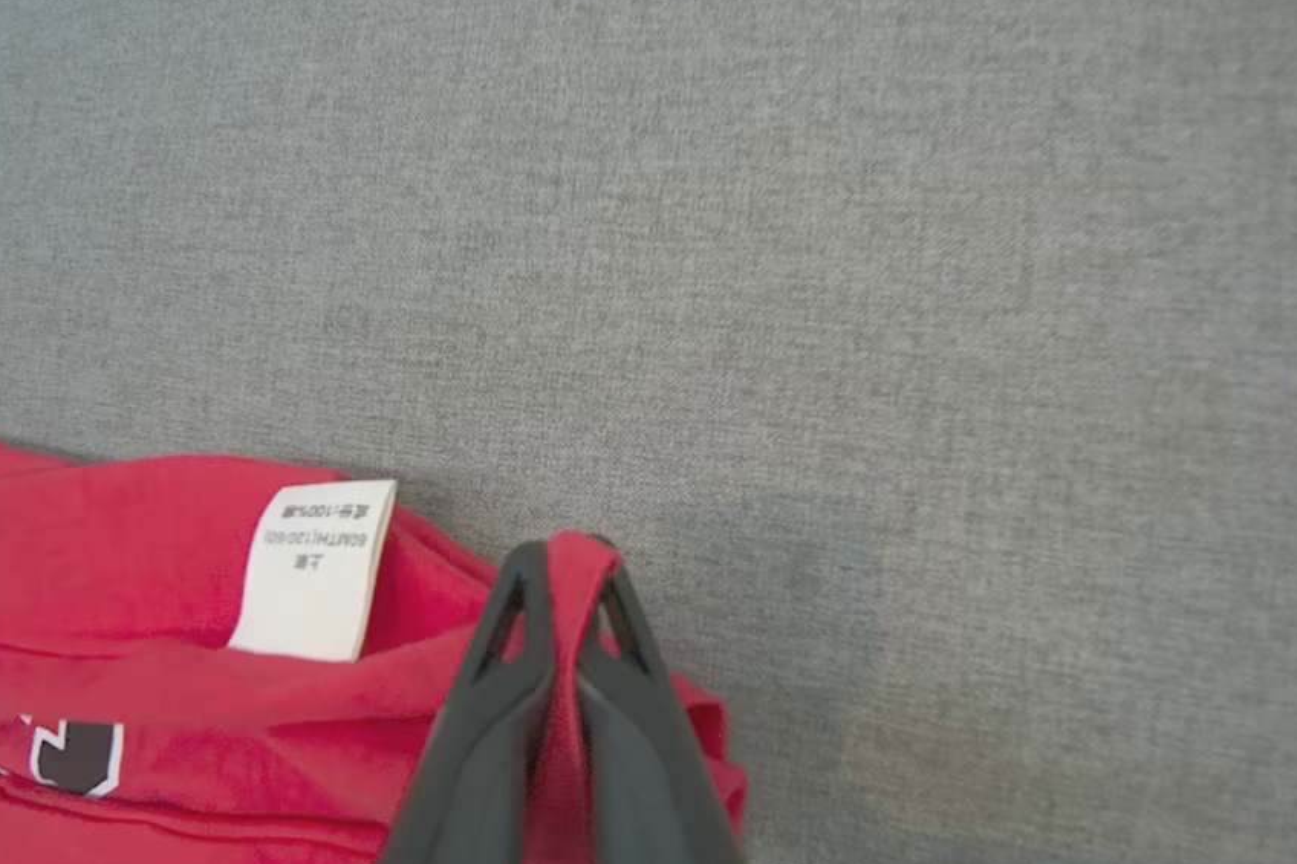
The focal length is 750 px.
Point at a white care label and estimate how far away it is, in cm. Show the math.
Position in the image: (315, 569)
Edges: (293, 657), (331, 482)
Span in pixels = √((331 − 293)² + (657 − 482)²) = 179 px
Actual span ≈ 2.9 cm
Distance = focal length × actual span ÷ span in pixels = 750 × 2.9 ÷ 179 = 12.2 cm
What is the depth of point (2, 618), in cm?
15.9
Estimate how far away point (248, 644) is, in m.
0.13
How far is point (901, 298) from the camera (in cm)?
12.8
